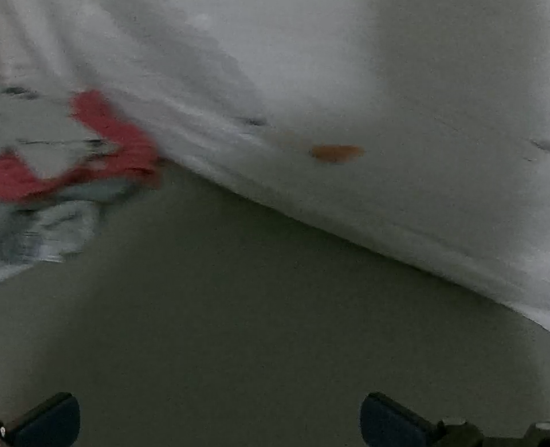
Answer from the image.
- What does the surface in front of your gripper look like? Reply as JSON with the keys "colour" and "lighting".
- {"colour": "dark grey", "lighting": "dim"}
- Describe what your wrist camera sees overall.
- The view is dim and blurry, showing a plain dark grey surface with a pale, sheet-like covering across the top. A crumpled heap of red and grey material, probably cloth, is at the left, and a small orange-brown patch shows on the pale covering. Two dark gripper tips poke in along the bottom edge.
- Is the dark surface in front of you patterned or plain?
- Plain, with no clear pattern
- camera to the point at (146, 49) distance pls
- Around 58.6 cm
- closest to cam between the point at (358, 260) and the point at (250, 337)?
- The point at (250, 337)
